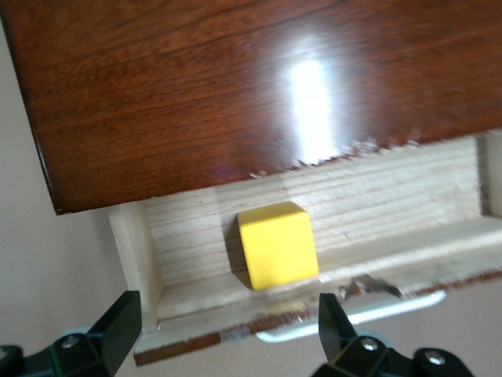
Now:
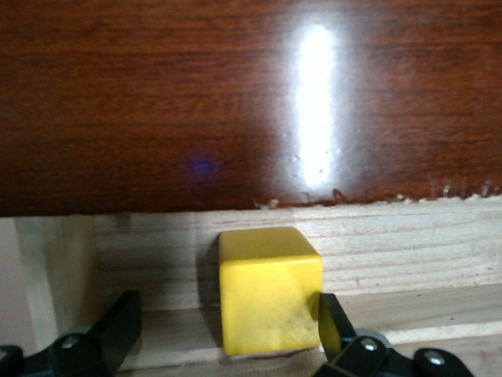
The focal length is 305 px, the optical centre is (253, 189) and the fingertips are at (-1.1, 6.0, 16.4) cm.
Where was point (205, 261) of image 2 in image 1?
[230, 236]
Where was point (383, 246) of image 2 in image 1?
[360, 205]
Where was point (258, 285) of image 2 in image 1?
[268, 237]
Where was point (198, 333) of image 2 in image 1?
[233, 284]
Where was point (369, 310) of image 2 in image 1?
[357, 253]
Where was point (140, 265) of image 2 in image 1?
[184, 245]
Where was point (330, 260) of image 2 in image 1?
[322, 221]
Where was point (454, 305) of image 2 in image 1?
[420, 239]
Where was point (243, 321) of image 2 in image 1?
[262, 263]
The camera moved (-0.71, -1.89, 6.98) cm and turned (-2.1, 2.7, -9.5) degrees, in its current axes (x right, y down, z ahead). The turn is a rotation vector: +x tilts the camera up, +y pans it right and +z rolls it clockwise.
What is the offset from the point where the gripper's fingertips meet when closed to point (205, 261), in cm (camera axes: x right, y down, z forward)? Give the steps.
Same point in image 1: (230, 236)
Lens distortion: small
Corrected for the turn = (230, 236) rotated by (2.1, -2.7, 9.5) degrees = (209, 219)
Parallax in y = 219 - 261 = -42 px
Pixels from centre = 219 - 189 = 30 px
Depth = (focal length · move down - pixels from centre · move ahead) / parallax = (305 · (-1.89) - 30 · 6.98) / (-42) = (-576.45 - 209.4) / (-42) = -785.85 / (-42) = 18.7 cm
Right of the camera = (x - centre x) · depth / focal length = (205 - 253) · 18.7 / 305 = -2.9 cm
Down from the camera = (y - centre y) · depth / focal length = (261 - 189) · 18.7 / 305 = 4.4 cm
Offset = (right, down, depth) - fingertips = (-2.9, 4.4, 18.7) - (-1.1, 6.0, 16.4) = (-1.8, -1.6, 2.3) cm
If I closed now, would that point be between the fingertips? no
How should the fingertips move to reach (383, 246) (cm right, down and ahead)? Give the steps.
Same point in image 1: (360, 205)
Lens distortion: small
Corrected for the turn = (360, 205) rotated by (2.1, -2.7, 9.5) degrees = (341, 210)
Parallax in x = 341 - 383 = -42 px
Pixels from centre = 341 - 253 = 88 px
Depth = (focal length · move right - pixels from centre · move ahead) / parallax = (305 · (-0.71) - 88 · 6.98) / (-42) = (-216.55 - 614.24) / (-42) = -830.79 / (-42) = 19.8 cm
Right of the camera = (x - centre x) · depth / focal length = (383 - 253) · 19.8 / 305 = 8.4 cm
Down from the camera = (y - centre y) · depth / focal length = (246 - 189) · 19.8 / 305 = 3.7 cm
Offset = (right, down, depth) - fingertips = (8.4, 3.7, 19.8) - (-1.1, 6.0, 16.4) = (9.5, -2.3, 3.4) cm
If I closed now, would that point be between the fingertips? no
